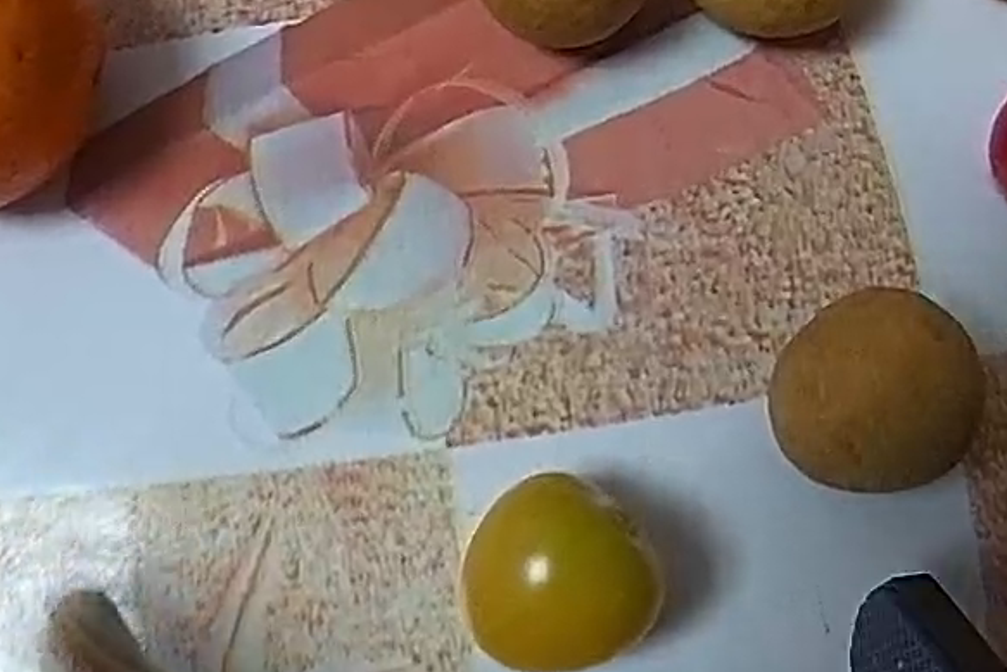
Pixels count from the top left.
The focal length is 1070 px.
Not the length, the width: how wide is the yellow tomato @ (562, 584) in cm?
2.0 centimeters
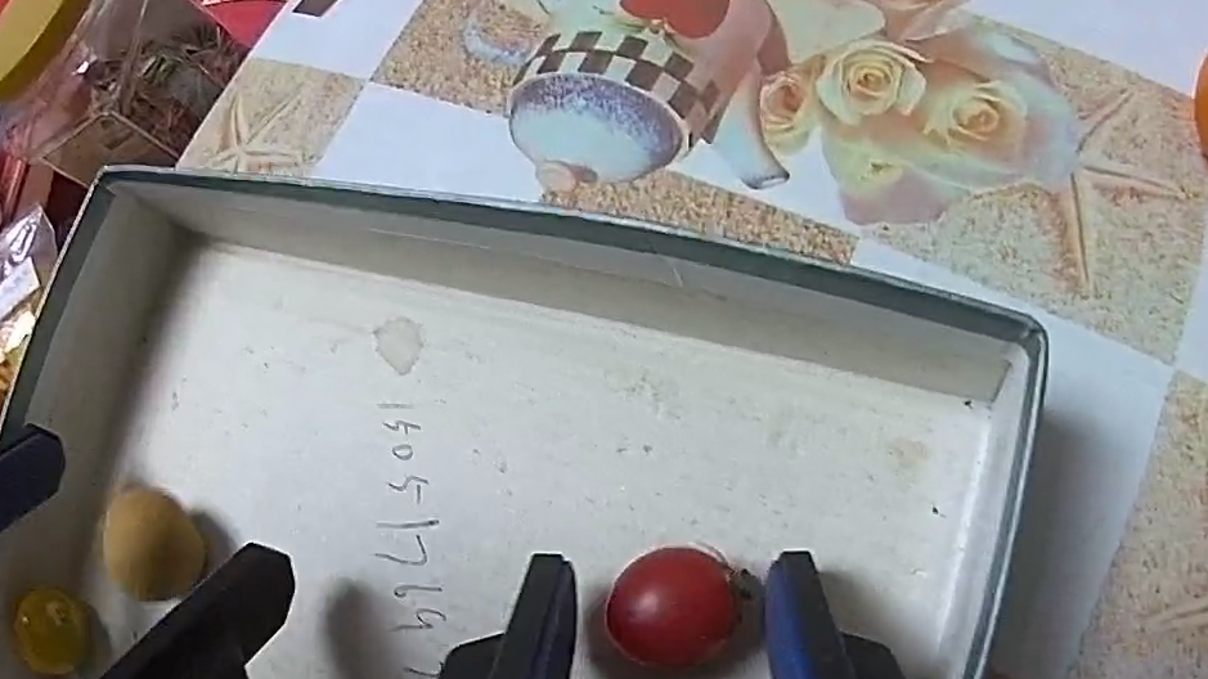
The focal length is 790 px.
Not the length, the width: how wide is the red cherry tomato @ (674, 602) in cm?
2.1 centimeters
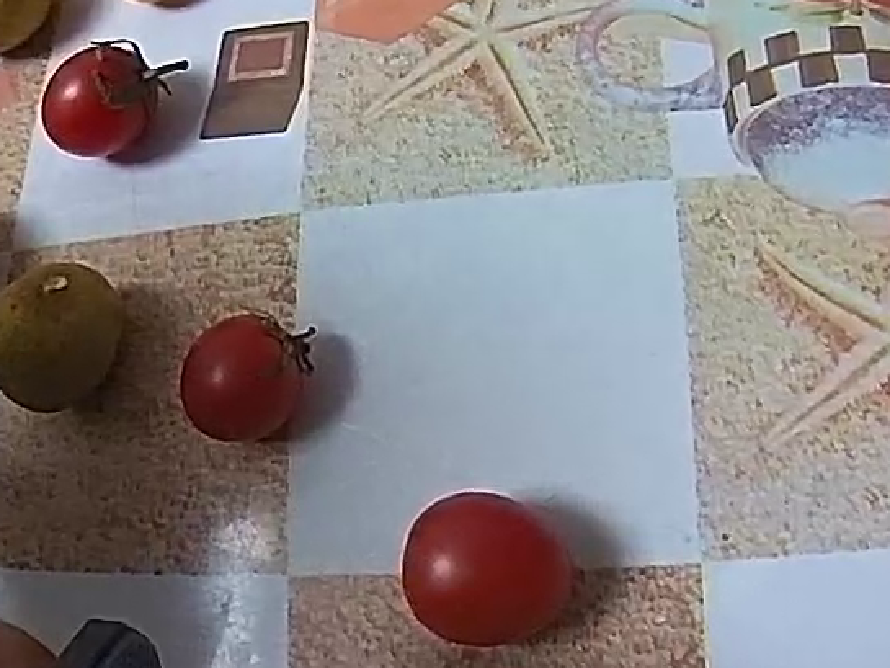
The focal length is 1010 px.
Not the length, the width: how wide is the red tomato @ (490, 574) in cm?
2.4 centimeters
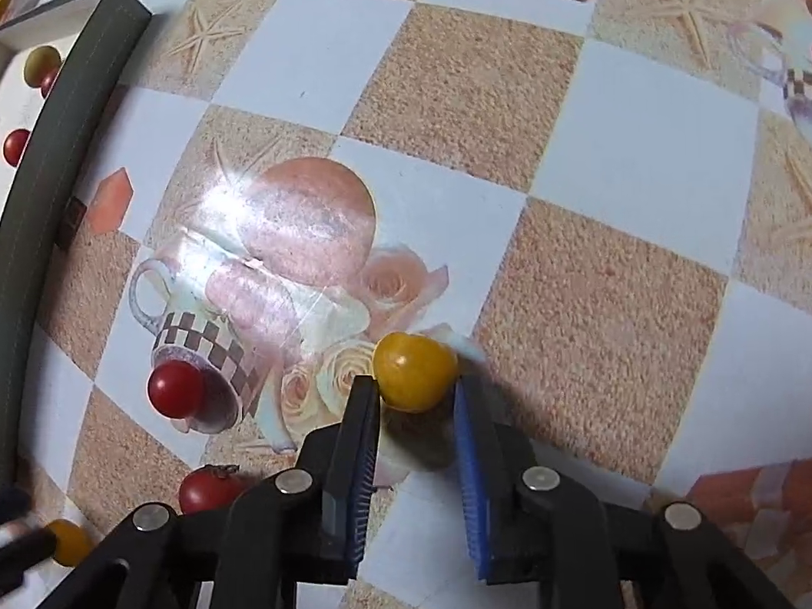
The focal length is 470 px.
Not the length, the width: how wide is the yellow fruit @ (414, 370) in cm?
2.1 centimeters
